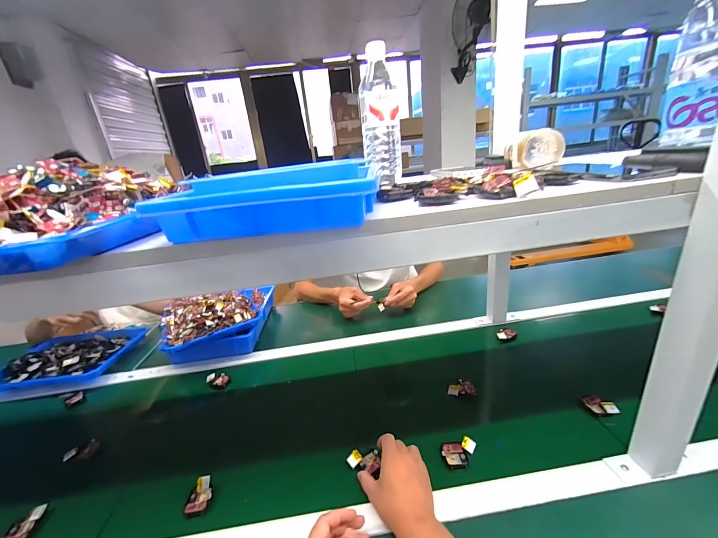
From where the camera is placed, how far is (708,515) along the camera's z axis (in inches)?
15.01

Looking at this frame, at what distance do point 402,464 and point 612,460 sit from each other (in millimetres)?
318

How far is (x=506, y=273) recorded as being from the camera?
782mm

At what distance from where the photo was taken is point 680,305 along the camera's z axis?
1.203 ft

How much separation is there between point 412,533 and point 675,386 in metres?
0.38

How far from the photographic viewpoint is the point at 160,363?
2.858ft

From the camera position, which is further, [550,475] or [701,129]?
[550,475]

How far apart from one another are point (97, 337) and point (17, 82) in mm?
2035

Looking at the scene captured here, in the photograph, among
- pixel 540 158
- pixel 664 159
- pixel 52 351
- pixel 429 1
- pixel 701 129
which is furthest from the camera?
pixel 429 1

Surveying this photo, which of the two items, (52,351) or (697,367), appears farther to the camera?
(52,351)

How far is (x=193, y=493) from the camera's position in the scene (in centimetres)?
47.5

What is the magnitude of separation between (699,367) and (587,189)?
25.8 centimetres

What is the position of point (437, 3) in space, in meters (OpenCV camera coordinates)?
(0.522, -1.778, 2.049)

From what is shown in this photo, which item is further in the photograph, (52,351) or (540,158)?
(52,351)

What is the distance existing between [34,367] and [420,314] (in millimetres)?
1115

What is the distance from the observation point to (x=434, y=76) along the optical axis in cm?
232.9

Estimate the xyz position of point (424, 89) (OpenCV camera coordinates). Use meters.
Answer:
(0.529, -1.446, 2.466)

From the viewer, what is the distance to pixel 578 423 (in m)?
0.52

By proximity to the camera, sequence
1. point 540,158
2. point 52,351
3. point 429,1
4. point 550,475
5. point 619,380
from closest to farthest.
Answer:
point 550,475 → point 540,158 → point 619,380 → point 52,351 → point 429,1

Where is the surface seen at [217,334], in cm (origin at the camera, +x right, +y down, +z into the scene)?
(-35.7, 16.6, 77.7)

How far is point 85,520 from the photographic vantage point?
473 mm

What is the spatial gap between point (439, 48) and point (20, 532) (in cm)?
283.8

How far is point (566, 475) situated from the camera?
1.479ft
